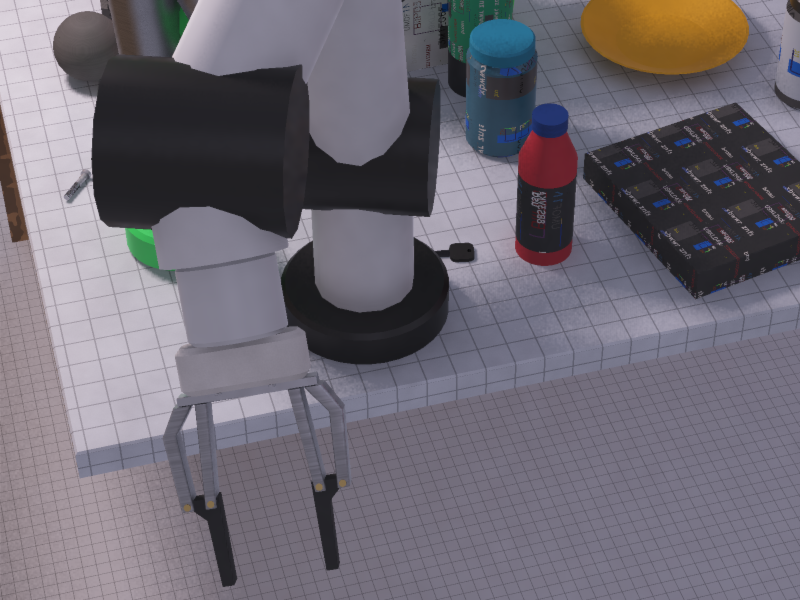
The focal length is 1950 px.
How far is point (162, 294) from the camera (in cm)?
165.5
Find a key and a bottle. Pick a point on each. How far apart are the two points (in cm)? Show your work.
Key: at (459, 252), depth ~ 168.6 cm
Bottle: at (546, 189), depth ~ 161.9 cm
Gap in the image plane ~ 8.7 cm
Depth gap = 168.6 - 161.9 = 6.7 cm
Total distance = sqrt(gap in the image plane**2 + depth gap**2) = sqrt(8.7**2 + 6.7**2) = 11.0 cm
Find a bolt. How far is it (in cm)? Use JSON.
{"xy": [78, 183], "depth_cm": 175.5}
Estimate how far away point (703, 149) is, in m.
1.75
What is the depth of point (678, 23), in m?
1.94
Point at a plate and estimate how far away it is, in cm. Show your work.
Pixel: (665, 33)
Edge pixels: (585, 37), (747, 37)
Span in pixels = 747 - 585 = 162 px
True span ~ 15.7 cm
Depth = focal length * true span / span in pixels = 1950 * 15.7 / 162 = 189.0 cm
